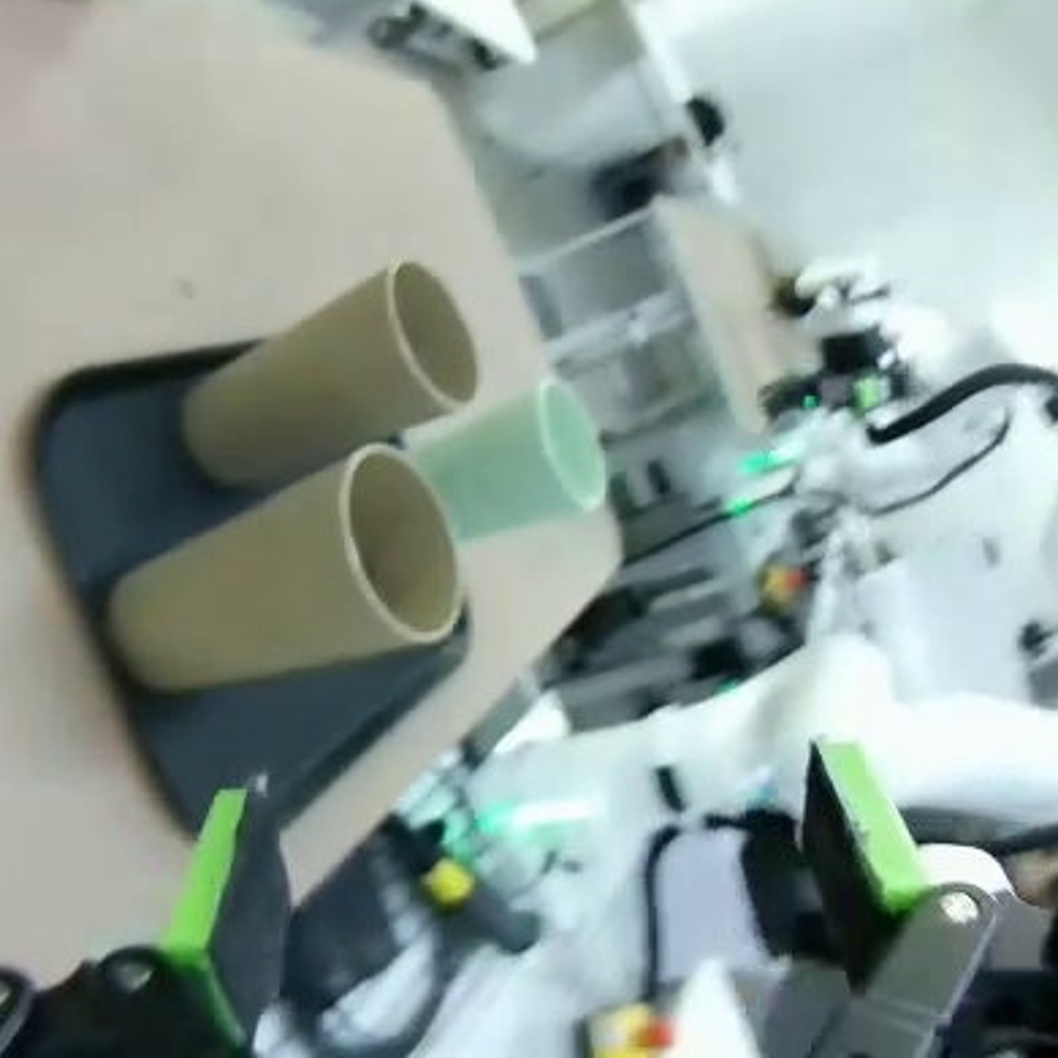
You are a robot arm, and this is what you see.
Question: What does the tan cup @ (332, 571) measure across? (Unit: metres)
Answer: It measures about 0.073m.

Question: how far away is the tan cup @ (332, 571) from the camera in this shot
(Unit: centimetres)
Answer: Depth: 38.7cm.

